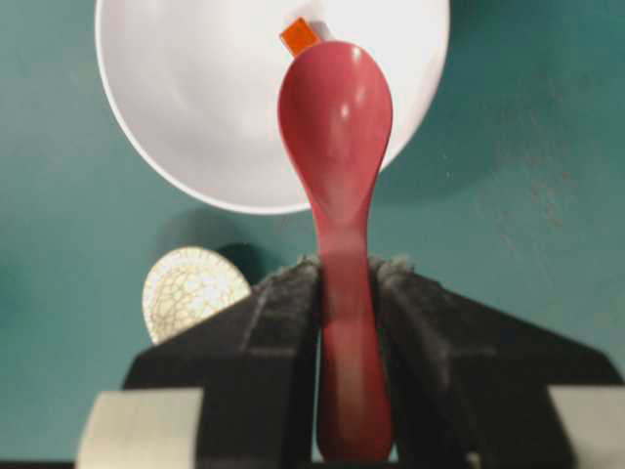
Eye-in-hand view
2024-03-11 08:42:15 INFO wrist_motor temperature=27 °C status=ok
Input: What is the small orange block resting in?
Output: The small orange block is in the white bowl.
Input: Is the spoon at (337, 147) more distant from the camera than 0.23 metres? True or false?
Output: false
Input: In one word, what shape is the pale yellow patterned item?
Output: Round
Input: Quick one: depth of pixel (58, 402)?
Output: Roughly 0.393 metres from the viewpoint.
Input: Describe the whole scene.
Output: A dark gripper with pale tips holds a pinkish-red spoon above a teal surface. A white bowl with a small orange block in it sits at the top, partly out of view. A round, pale yellow item with a net-like pattern lies below the bowl to the left.
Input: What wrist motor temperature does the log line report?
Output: The log line reports a wrist motor temperature of 27 °C.
